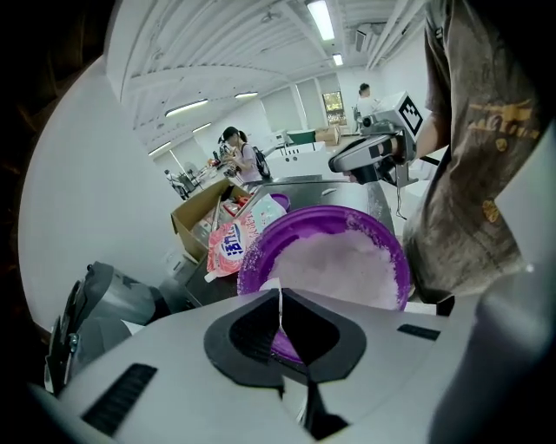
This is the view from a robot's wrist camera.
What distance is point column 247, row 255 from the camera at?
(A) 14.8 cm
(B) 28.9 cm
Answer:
(A) 14.8 cm
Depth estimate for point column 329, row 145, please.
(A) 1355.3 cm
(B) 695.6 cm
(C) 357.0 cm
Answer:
(C) 357.0 cm
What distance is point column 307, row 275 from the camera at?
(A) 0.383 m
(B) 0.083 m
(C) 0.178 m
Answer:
(C) 0.178 m
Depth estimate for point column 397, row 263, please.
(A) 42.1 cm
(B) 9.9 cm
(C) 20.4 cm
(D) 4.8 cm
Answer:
(B) 9.9 cm
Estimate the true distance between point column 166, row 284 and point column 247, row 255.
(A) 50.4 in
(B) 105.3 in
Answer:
(A) 50.4 in
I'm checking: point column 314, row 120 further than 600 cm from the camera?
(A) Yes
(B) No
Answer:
(B) No
